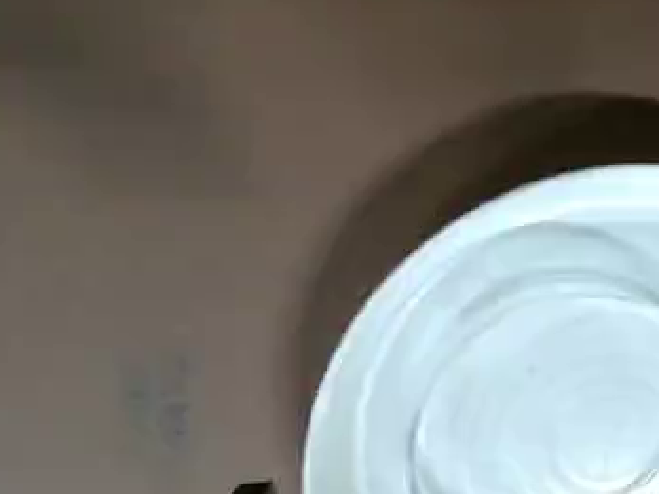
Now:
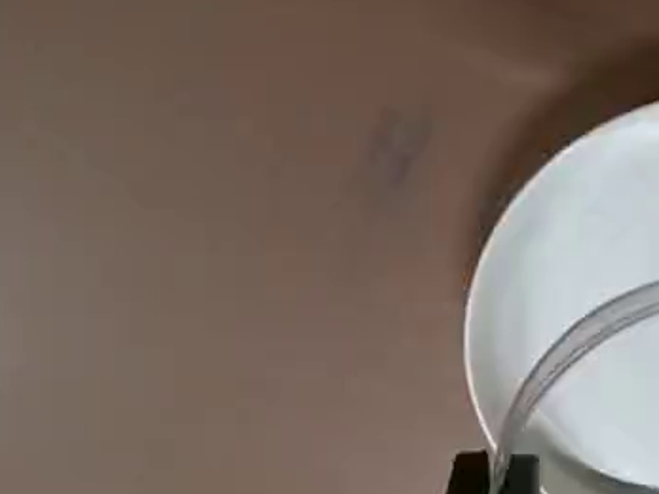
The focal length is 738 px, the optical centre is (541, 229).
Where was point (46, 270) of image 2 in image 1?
out of view
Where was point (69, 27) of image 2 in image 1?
out of view
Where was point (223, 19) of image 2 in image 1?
out of view
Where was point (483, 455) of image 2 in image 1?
on the gripper
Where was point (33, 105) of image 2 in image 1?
out of view
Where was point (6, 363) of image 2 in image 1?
out of view
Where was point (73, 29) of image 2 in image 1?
out of view
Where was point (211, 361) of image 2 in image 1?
out of view
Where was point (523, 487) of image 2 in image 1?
on the gripper
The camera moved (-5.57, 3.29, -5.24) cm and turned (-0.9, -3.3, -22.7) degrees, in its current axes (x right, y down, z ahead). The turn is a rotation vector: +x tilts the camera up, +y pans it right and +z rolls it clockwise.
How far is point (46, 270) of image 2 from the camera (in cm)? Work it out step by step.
Match in image 1: out of view, so can't triangulate
Depth by eye ≈ 27.5 cm
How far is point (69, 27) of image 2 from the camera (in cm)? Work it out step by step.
Match in image 1: out of view, so can't triangulate
Depth by eye ≈ 25.2 cm
